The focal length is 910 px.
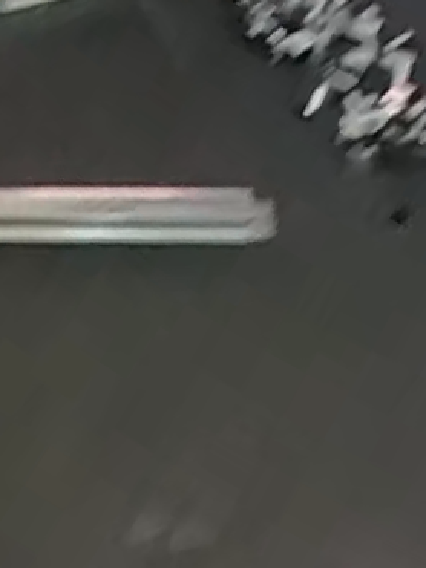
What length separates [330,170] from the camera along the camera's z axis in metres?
0.514

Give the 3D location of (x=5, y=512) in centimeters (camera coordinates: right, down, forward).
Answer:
(-9.1, 10.0, 39.0)

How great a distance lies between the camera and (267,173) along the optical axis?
1.686 ft

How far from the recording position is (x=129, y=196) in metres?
0.493

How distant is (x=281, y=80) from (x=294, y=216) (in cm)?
10.6

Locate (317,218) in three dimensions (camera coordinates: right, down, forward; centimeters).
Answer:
(5.6, -3.5, 49.8)

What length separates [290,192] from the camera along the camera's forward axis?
503 mm

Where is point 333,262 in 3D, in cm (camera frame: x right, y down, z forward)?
(6.5, -1.1, 50.5)

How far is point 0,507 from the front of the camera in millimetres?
391

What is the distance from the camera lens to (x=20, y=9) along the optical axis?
591mm

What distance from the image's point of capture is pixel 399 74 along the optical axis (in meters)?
0.562

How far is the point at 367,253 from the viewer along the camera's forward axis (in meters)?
0.498

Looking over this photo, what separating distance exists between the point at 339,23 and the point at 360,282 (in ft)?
0.584

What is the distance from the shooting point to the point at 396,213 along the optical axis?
51.0 cm

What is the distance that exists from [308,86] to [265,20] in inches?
2.25
